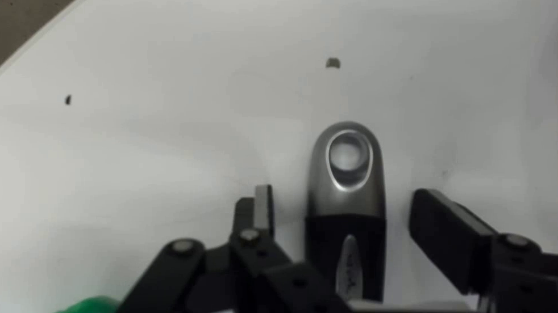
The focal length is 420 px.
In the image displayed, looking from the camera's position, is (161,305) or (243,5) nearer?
(161,305)

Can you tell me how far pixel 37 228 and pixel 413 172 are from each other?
5.98 inches

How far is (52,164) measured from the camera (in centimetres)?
16.3

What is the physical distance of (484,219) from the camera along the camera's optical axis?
163 mm

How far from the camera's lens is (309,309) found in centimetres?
8.8

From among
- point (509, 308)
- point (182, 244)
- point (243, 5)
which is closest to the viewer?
point (509, 308)

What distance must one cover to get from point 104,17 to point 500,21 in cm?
14.3

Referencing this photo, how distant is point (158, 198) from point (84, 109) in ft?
0.147

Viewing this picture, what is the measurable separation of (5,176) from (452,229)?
169 millimetres

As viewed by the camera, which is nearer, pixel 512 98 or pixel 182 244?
pixel 182 244

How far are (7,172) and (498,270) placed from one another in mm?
175

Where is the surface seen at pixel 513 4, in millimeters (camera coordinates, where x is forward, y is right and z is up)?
(151, 82, 53)

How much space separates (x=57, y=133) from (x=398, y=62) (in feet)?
0.436

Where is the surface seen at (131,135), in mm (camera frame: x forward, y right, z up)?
(161, -57, 8)

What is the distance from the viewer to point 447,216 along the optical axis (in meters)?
0.143

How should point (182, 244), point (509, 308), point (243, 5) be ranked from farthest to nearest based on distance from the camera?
point (243, 5)
point (182, 244)
point (509, 308)

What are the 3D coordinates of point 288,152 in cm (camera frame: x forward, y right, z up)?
(16.0, 0.4, 0.1)

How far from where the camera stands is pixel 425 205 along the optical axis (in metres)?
0.159

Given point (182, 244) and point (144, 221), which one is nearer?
point (182, 244)

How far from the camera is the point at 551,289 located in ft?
0.323

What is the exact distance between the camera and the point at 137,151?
162mm

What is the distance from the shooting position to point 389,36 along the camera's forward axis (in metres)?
0.153

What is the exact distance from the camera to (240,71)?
0.512 feet
